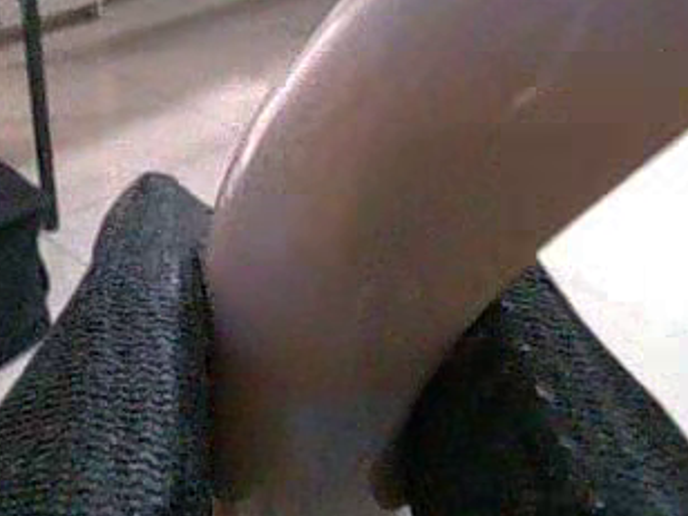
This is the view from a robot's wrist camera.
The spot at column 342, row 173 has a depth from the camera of 2.4 in.
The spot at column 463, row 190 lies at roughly 2.4 in from the camera.
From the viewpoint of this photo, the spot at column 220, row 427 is 2.9 in away.
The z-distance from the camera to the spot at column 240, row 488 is 3.0 in.
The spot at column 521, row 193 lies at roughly 2.5 in from the camera.
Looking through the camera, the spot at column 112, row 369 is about 2.3 in away.
